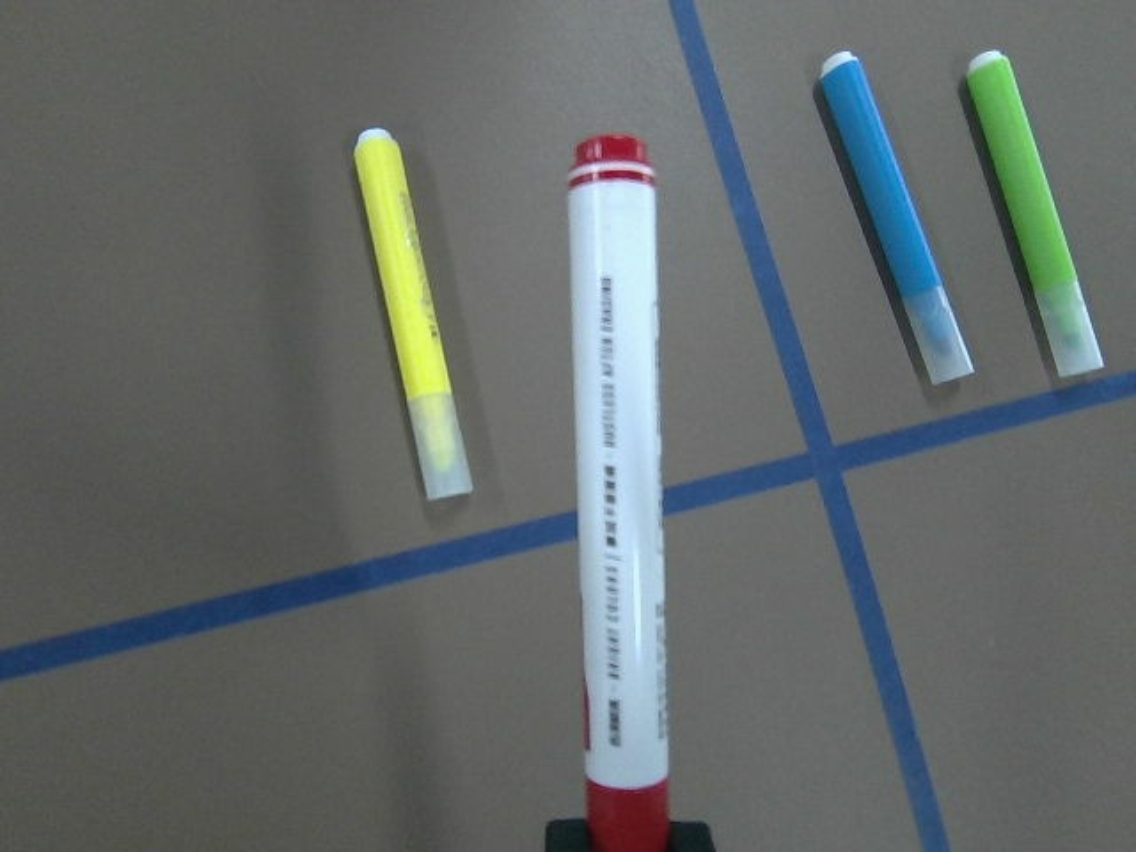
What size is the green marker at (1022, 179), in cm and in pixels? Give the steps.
Real size: about 12.9 cm
Endpoints: (983, 54), (1082, 371)
Size in pixels = sqrt((1082 - 983)^2 + (371 - 54)^2) = 332 px
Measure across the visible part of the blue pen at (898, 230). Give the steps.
Real size: about 13.0 cm
Endpoints: (834, 56), (954, 379)
Size in pixels = sqrt((954 - 834)^2 + (379 - 56)^2) = 345 px
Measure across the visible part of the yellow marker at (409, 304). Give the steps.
Real size: about 12.9 cm
Endpoints: (372, 130), (450, 496)
Size in pixels = sqrt((450 - 372)^2 + (496 - 130)^2) = 374 px
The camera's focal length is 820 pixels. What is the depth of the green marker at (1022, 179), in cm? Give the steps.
Depth = focal length * real size / size in pixels = 820 * 12.9 / 332 = 31.9 cm
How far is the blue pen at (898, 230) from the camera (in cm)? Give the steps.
Depth = focal length * real size / size in pixels = 820 * 13.0 / 345 = 30.9 cm
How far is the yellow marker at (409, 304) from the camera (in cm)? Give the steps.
Depth = focal length * real size / size in pixels = 820 * 12.9 / 374 = 28.3 cm
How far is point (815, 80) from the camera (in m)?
0.324
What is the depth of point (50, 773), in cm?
25.9
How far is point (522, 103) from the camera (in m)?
0.308
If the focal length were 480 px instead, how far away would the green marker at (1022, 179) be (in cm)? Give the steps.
Depth = focal length * real size / size in pixels = 480 * 12.9 / 332 = 18.7 cm
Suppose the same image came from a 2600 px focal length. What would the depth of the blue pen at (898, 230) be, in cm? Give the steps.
Depth = focal length * real size / size in pixels = 2600 * 13.0 / 345 = 98.0 cm
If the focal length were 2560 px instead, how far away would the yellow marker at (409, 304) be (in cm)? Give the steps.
Depth = focal length * real size / size in pixels = 2560 * 12.9 / 374 = 88.3 cm
